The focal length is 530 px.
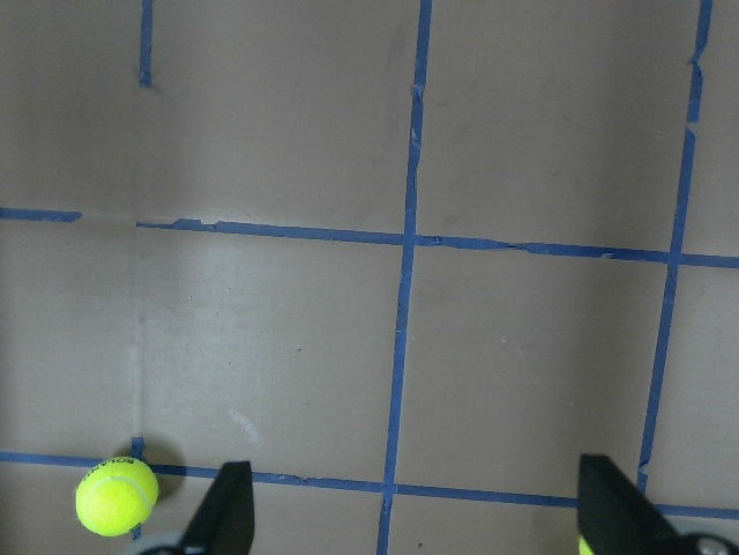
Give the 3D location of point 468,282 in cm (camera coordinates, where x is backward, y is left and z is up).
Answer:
(-48.6, -8.4, -0.8)

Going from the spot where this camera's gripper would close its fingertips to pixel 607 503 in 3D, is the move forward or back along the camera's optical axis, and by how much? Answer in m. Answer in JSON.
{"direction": "back", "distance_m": 0.032}

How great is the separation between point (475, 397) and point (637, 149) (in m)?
0.264

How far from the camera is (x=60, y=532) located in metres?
0.531

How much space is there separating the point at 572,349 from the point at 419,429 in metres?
0.160

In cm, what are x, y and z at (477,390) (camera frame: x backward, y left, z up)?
(-49.8, -9.4, -10.8)

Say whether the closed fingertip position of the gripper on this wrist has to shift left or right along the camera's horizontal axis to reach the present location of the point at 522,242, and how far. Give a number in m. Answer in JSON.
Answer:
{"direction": "right", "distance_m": 0.121}

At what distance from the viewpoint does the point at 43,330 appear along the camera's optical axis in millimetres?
505

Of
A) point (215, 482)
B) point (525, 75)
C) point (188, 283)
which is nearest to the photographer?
point (215, 482)

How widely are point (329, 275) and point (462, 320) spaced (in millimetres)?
129

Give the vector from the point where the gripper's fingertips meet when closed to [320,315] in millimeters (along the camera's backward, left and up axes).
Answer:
(-335, 62, 22)

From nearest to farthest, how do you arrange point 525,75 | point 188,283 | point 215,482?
point 215,482
point 525,75
point 188,283

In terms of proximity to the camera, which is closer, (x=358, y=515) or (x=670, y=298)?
(x=670, y=298)

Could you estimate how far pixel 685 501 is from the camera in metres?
0.506

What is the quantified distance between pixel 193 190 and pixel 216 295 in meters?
0.098

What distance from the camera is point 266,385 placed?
0.504 m

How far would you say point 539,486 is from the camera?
508mm

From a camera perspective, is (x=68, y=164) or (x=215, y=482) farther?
(x=68, y=164)

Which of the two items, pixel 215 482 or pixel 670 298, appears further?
pixel 670 298

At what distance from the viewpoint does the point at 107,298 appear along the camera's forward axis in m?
0.499

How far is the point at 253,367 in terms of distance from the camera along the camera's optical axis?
0.502 meters

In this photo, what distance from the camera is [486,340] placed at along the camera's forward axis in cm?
49.2

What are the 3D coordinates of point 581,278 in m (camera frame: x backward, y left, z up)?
(-0.482, -0.185, -0.004)

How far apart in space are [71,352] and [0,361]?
72mm

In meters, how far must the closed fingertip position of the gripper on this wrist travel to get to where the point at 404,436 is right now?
0.359

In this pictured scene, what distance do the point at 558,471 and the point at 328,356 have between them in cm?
24.3

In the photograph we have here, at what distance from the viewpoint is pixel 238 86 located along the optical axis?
1.543 feet
